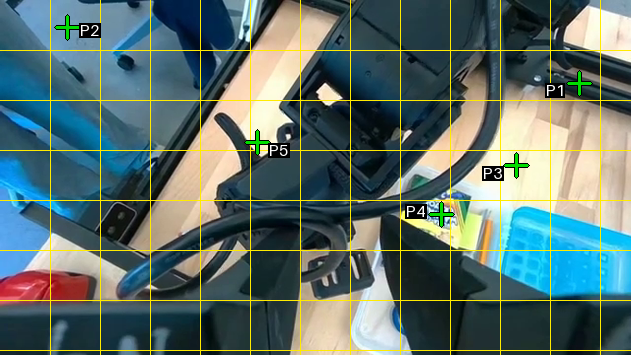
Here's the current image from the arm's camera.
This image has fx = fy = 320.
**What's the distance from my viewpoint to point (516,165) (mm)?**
about 426 mm

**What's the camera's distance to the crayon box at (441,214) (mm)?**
about 366 mm

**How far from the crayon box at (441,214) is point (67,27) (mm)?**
about 2066 mm

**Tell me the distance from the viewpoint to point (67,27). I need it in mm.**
about 1628 mm

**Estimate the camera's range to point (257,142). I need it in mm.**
about 439 mm

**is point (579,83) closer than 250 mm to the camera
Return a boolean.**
false

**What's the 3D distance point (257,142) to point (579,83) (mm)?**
about 476 mm

